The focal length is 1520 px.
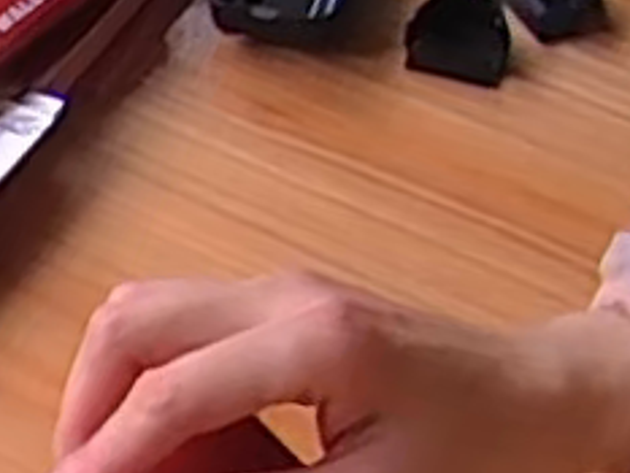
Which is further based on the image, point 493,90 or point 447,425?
point 493,90

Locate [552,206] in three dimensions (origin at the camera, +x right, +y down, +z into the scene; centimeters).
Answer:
(8.5, -1.1, 56.0)

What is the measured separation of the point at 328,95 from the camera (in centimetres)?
58.2

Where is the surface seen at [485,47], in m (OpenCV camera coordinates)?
(0.065, -0.073, 0.598)

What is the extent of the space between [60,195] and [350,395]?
20.3cm

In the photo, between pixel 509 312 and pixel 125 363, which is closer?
pixel 125 363

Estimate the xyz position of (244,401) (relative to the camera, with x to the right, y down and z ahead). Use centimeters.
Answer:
(-1.7, 4.1, 37.5)

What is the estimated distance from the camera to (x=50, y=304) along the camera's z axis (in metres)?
0.512

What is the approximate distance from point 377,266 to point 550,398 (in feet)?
0.445

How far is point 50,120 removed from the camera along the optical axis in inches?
21.11

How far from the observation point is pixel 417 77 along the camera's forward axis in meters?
0.593

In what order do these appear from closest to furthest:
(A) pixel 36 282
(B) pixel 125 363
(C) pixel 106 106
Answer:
1. (B) pixel 125 363
2. (A) pixel 36 282
3. (C) pixel 106 106

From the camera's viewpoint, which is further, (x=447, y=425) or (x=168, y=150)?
(x=168, y=150)

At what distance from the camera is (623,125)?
0.587m

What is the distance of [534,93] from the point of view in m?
0.595

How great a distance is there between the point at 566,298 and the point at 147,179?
0.154 m

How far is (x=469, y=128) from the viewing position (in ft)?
1.900

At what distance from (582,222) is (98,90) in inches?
7.23

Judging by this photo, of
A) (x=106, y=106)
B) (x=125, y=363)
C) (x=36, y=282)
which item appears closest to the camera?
(x=125, y=363)

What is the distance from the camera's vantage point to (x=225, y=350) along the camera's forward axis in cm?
37.4

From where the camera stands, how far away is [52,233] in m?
0.534

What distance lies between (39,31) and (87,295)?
0.332 ft

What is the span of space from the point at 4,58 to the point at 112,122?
54 millimetres
